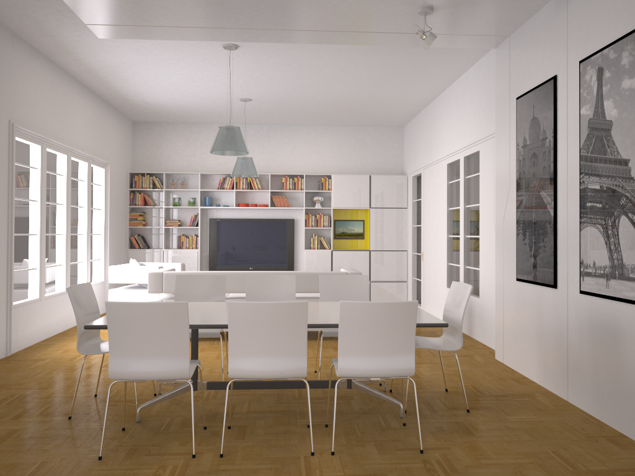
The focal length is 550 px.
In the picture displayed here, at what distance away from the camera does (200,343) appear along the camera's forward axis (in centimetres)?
663

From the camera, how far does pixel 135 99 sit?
896 cm

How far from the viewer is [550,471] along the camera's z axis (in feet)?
10.1

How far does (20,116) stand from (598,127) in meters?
5.79

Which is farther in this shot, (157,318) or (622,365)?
(622,365)

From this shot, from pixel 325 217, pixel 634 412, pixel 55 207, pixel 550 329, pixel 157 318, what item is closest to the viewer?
pixel 157 318

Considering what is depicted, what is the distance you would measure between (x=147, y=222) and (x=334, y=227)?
3663 mm

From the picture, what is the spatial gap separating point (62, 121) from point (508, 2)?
18.6 ft

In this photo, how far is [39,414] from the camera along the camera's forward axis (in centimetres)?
400

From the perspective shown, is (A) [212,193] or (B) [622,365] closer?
(B) [622,365]

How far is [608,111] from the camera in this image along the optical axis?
12.5 ft

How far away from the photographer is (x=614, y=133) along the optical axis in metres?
3.74

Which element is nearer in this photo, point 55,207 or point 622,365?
point 622,365

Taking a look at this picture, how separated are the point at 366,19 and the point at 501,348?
3.55 metres

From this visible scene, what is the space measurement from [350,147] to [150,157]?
156 inches

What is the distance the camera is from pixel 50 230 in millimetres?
7066

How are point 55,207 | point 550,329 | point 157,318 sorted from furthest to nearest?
point 55,207
point 550,329
point 157,318

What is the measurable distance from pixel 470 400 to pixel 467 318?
2979mm

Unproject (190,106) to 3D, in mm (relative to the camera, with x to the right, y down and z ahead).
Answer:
(-2174, -2062, 9426)

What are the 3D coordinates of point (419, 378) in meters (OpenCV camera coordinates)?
(0.94, 1.40, 5.05)

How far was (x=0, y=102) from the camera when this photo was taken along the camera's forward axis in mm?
5698

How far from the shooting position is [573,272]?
429 centimetres
